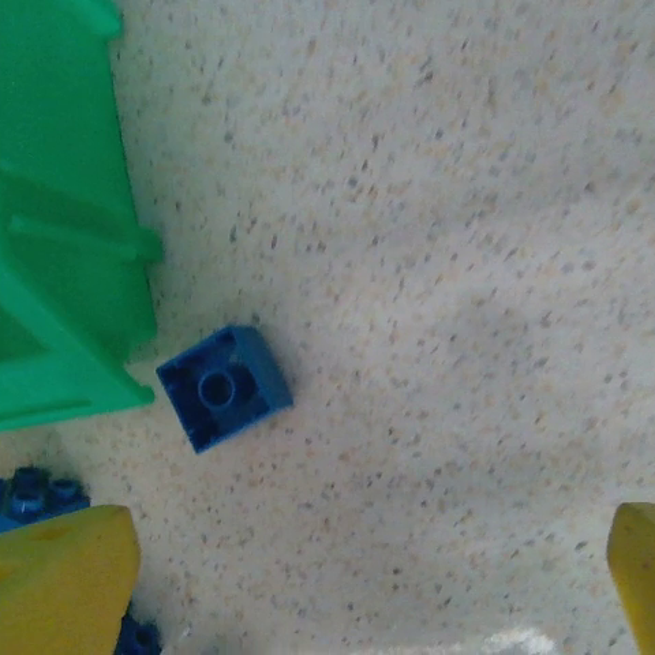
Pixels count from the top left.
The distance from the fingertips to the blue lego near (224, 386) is 98 mm.
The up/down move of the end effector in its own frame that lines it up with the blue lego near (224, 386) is 22 mm down.
